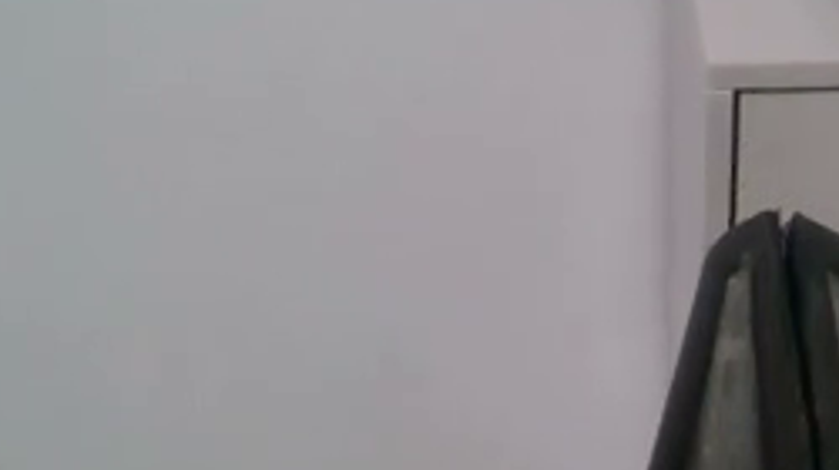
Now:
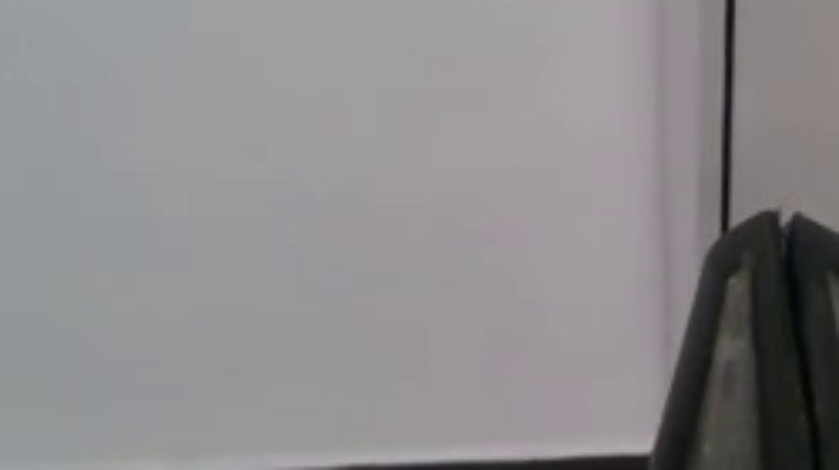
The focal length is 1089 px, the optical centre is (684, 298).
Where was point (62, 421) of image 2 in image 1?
out of view
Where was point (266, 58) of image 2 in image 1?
[341, 343]
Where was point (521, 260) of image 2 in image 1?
out of view
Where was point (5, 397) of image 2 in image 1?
out of view
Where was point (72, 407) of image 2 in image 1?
out of view
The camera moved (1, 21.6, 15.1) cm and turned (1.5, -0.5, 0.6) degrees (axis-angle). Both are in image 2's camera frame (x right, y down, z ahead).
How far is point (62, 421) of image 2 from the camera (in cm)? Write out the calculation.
Match in image 1: out of view, so can't triangulate
Depth by eye ≈ 85.6 cm
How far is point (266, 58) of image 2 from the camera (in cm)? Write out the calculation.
Match in image 1: (341, 343)
Lens distortion: small
Corrected for the turn = (341, 343) rotated by (-1.5, 0.5, -0.6) degrees = (352, 375)
Shift in y = 375 - 58 = 317 px
Pixels from centre = 375 - 298 = 77 px
Depth = (focal length · move down - pixels from centre · move ahead) / shift = (1089 · 21.6 - 77 · 15.1) / 317 = (23522.4 - 1162.7) / 317 = 22359.7 / 317 = 70.5 cm
